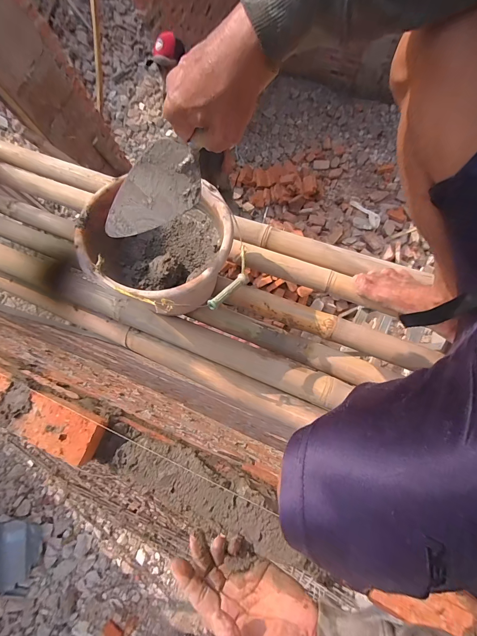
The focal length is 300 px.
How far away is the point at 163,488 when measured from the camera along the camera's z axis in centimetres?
52.9

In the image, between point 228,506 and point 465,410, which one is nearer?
point 465,410

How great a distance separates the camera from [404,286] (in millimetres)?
569

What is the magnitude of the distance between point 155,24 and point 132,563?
11.329 ft

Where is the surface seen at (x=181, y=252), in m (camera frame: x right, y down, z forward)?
(-0.116, -0.133, 0.610)

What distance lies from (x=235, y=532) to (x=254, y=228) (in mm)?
596

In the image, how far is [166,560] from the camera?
204.5 centimetres

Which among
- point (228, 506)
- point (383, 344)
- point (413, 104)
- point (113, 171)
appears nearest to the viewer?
point (413, 104)

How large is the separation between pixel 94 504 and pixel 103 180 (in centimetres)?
233.2

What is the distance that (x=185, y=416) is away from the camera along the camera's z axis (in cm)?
91.2

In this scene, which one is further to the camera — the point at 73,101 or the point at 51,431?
the point at 73,101

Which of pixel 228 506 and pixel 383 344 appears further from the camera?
pixel 383 344

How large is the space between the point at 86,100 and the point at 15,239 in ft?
4.195

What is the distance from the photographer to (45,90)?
1.375 meters

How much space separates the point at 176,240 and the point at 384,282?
1.406 feet

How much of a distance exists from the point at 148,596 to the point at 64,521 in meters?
0.789

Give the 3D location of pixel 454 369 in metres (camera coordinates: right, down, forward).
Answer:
(0.212, 0.051, 0.295)

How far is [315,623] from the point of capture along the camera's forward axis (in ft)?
1.023

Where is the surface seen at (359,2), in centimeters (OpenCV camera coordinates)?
(8.8, -23.0, 21.8)

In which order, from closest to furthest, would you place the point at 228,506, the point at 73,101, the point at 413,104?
1. the point at 413,104
2. the point at 228,506
3. the point at 73,101

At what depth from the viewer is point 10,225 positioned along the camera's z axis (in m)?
0.760

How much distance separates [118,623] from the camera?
1.943 metres

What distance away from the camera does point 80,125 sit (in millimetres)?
1582
